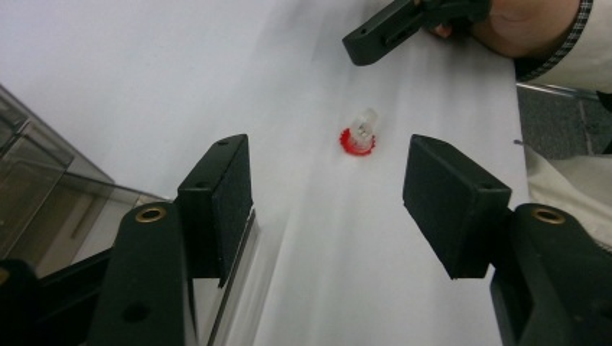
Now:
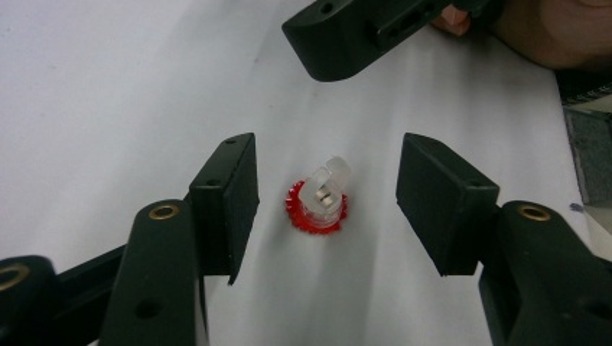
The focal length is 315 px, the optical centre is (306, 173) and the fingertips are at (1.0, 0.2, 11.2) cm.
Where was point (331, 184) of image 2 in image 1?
[366, 126]
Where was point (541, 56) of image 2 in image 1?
[503, 49]
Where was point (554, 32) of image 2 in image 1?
[503, 35]
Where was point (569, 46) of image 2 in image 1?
[516, 43]
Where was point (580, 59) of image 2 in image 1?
[526, 51]
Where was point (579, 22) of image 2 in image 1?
[512, 29]
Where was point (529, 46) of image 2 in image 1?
[494, 43]
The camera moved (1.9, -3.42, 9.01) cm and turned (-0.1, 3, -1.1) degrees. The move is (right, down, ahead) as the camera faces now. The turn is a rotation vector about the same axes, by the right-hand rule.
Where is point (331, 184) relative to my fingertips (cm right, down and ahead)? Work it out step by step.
In image 1: (366, 126)
Lens distortion: small
Without the rotation = (366, 126) rotated by (0.1, -3, 1.1) degrees = (350, 127)
Parallax in y = 127 - 184 = -57 px
Pixels from centre = 127 - 173 = -46 px
Depth = (focal length · move down - pixels from centre · move ahead) / parallax = (315 · (-3.42) - (-46) · 9.01) / (-57) = (-1077.3 - (-414.46)) / (-57) = -662.84 / (-57) = 11.6 cm
Right of the camera = (x - centre x) · depth / focal length = (331 - 306) · 11.6 / 315 = 0.9 cm
Down from the camera = (y - centre y) · depth / focal length = (184 - 173) · 11.6 / 315 = 0.4 cm
Offset = (right, down, depth) - fingertips = (0.9, 0.4, 11.6) - (1.0, 0.2, 11.2) = (-0.1, 0.2, 0.4) cm
Would the fingertips close on that exact spot? yes
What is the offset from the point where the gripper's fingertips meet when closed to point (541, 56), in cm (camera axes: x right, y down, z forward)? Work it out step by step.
In image 1: (503, 49)
Lens distortion: small
Without the rotation = (503, 49) rotated by (0.1, -3, 1.1) degrees = (483, 56)
Parallax in x = 483 - 541 = -58 px
Pixels from centre = 483 - 306 = 177 px
Depth = (focal length · move right - pixels from centre · move ahead) / parallax = (315 · 1.9 - 177 · 9.01) / (-58) = (598.5 - 1594.77) / (-58) = -996.27 / (-58) = 17.2 cm
Right of the camera ≈ 13.1 cm
Down from the camera ≈ -6.4 cm
Offset = (right, down, depth) - fingertips = (13.1, -6.4, 17.2) - (1.0, 0.2, 11.2) = (12.1, -6.6, 6.0) cm
Would the fingertips close on that exact spot? no
